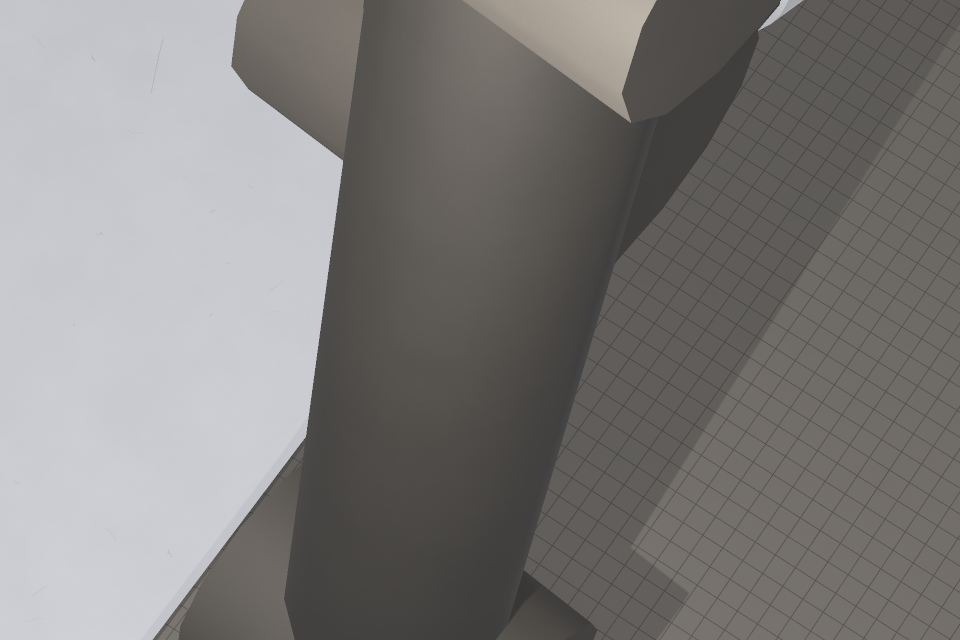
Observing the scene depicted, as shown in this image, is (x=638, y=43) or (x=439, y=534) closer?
(x=638, y=43)

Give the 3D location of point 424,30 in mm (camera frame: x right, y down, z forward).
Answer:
(-11, -59, 599)

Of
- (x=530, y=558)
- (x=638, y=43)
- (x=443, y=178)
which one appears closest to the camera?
(x=638, y=43)

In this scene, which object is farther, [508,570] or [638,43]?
[508,570]

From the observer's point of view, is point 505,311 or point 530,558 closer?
point 505,311

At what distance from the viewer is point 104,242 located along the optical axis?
212.5 centimetres

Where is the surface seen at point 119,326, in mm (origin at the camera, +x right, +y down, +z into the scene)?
(-259, 5, 2100)

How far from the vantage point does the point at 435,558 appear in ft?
2.601

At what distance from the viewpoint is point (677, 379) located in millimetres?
1126

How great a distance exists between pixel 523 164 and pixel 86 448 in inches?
57.97

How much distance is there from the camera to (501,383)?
710mm

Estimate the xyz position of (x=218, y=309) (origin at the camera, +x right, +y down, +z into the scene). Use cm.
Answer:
(-18.9, -0.8, 210.5)

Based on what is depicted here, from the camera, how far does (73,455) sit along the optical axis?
2061 millimetres

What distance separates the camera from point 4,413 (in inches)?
81.62

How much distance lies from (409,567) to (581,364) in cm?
9.1

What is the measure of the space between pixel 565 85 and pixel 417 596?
250mm

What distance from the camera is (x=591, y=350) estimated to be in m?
1.131

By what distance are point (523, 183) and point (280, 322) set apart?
4.852 ft

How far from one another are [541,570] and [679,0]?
0.577 m

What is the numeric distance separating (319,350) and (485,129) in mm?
152

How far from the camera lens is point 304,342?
2096mm

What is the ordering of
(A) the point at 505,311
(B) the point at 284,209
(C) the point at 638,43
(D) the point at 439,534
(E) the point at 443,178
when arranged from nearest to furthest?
(C) the point at 638,43 < (E) the point at 443,178 < (A) the point at 505,311 < (D) the point at 439,534 < (B) the point at 284,209

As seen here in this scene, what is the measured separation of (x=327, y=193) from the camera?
2.142m
